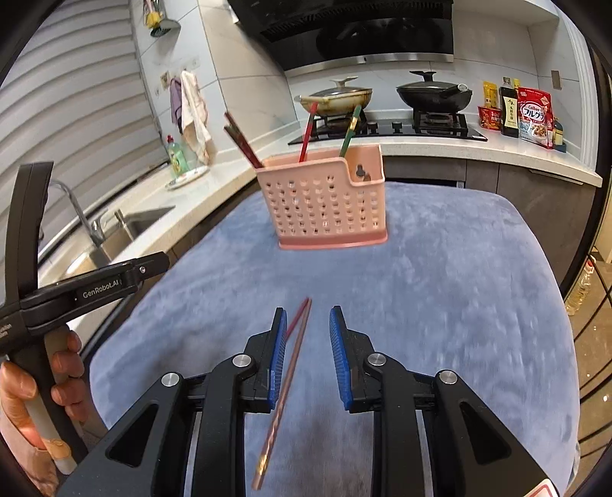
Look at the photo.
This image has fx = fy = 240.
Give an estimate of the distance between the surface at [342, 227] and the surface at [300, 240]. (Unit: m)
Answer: 0.076 m.
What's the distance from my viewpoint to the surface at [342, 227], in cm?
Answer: 36.0 cm.
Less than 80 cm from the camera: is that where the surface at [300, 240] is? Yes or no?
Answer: Yes.
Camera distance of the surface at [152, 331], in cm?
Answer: 31.3 cm.
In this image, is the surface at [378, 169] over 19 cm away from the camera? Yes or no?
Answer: Yes.
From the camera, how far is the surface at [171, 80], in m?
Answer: 0.692 m.
